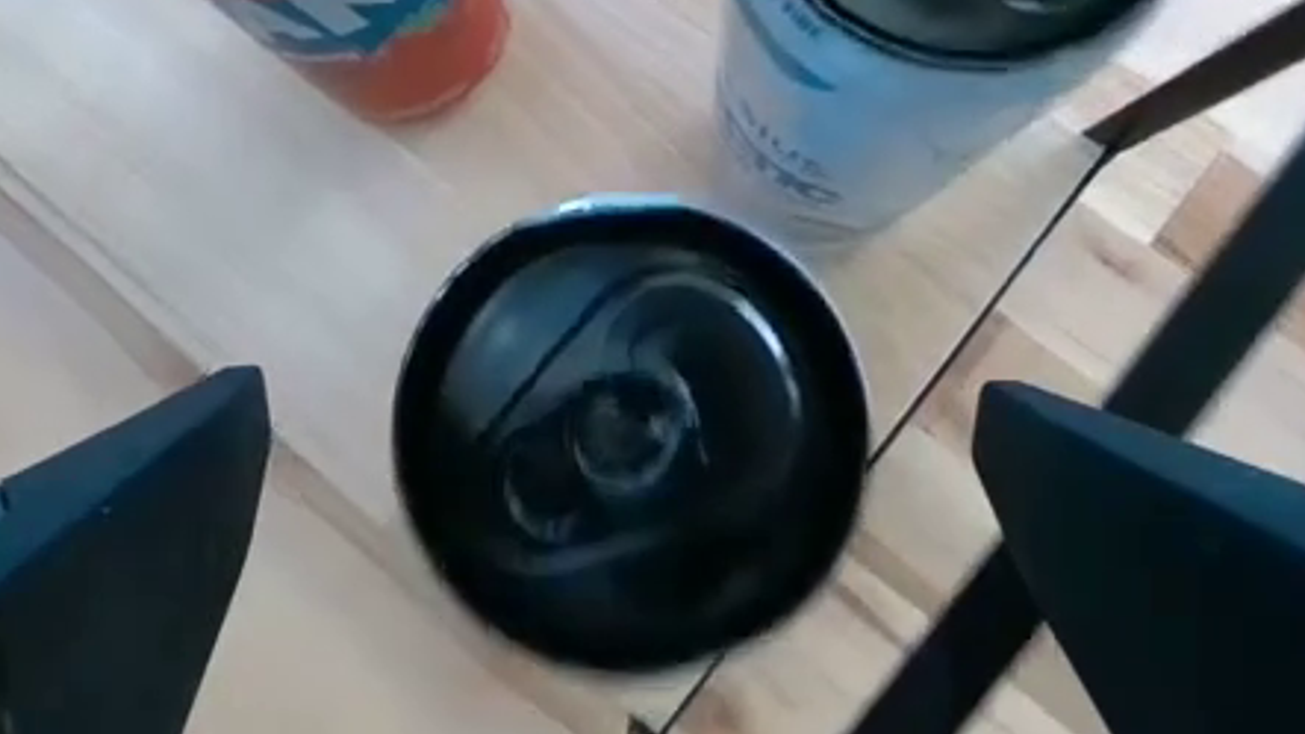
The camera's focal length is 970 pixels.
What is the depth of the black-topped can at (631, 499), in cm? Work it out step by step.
Real size: about 5.5 cm
Edges: (631, 198), (631, 670)
Size in the image = 670 - 198 = 472 px
Depth = focal length * real size / size in the image = 970 * 5.5 / 472 = 11.3 cm
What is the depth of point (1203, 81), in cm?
20.1
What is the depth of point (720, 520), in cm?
11.0
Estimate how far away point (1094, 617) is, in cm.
9.0
